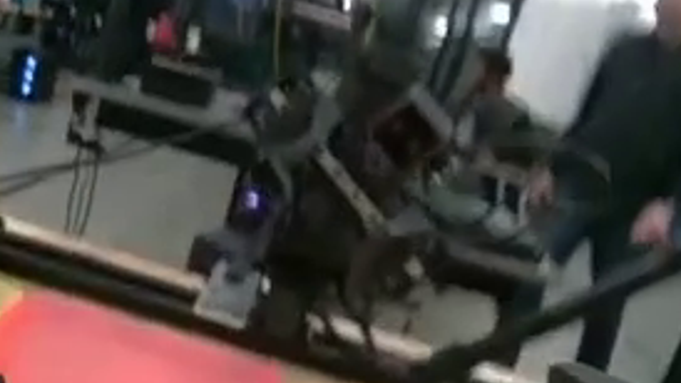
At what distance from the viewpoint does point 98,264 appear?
0.778 m

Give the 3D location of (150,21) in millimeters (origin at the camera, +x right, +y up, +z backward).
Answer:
(-303, 269, -1265)

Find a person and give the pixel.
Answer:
(652,95)

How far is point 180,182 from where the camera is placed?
3975 mm

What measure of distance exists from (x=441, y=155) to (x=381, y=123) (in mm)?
50

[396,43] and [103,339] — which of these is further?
[396,43]

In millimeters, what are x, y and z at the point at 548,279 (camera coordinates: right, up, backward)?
(287, -128, -1206)

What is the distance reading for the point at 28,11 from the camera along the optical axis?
186.70 inches

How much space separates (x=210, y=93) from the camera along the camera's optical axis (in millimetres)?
1294

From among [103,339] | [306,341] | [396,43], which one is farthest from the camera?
[306,341]

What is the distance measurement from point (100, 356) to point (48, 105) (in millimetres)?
4763

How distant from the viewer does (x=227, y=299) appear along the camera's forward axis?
0.797 metres

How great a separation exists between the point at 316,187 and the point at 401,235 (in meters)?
0.071

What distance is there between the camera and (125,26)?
4.064 feet

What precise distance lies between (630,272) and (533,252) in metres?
0.473

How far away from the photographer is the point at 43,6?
477.4 cm

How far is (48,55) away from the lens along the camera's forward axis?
4.839 m
